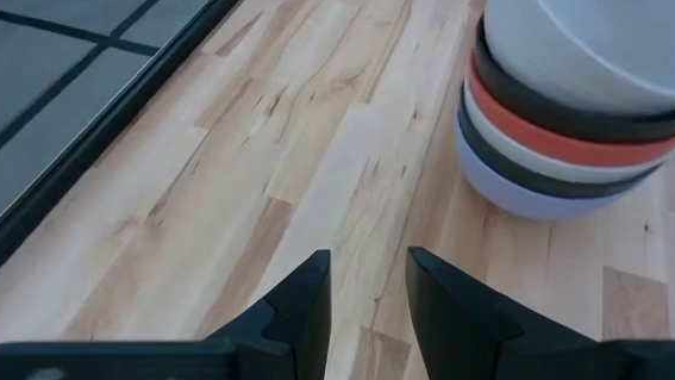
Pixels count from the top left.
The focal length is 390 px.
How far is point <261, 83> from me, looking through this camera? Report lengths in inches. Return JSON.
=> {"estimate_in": 18.1}
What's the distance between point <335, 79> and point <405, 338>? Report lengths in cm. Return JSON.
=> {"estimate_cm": 30.1}
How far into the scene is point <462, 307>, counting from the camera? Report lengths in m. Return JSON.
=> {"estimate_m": 0.069}
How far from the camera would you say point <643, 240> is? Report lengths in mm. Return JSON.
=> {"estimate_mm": 332}
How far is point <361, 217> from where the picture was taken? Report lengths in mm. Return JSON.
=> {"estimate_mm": 354}
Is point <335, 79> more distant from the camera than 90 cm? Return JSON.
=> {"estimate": false}
